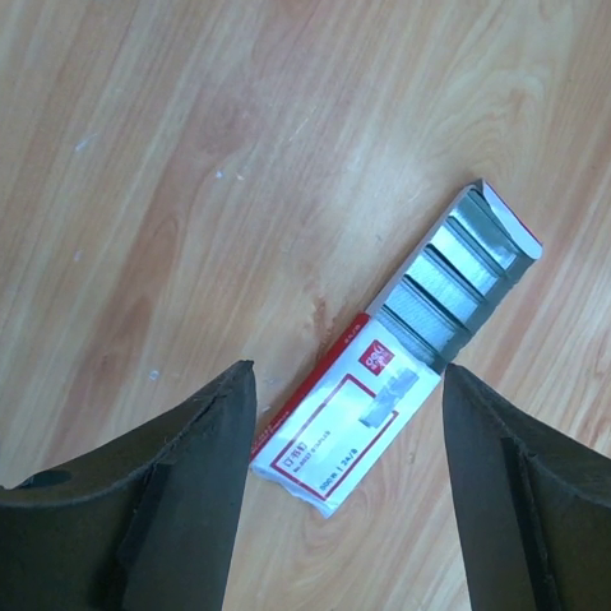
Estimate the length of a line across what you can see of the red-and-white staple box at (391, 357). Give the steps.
True size ≈ 13.0 cm
Endpoints: (286, 489), (510, 209)
Size in the image = √((510 − 286)² + (489 − 209)²) = 359 px
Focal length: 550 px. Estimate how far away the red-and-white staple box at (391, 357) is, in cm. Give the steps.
Distance from the camera = focal length × true size ÷ size in the image = 550 × 13.0 ÷ 359 = 19.9 cm
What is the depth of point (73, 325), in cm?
17.2
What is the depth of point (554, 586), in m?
0.070
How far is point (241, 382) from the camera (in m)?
0.128
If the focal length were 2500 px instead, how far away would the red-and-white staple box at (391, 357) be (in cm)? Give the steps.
Distance from the camera = focal length × true size ÷ size in the image = 2500 × 13.0 ÷ 359 = 90.5 cm
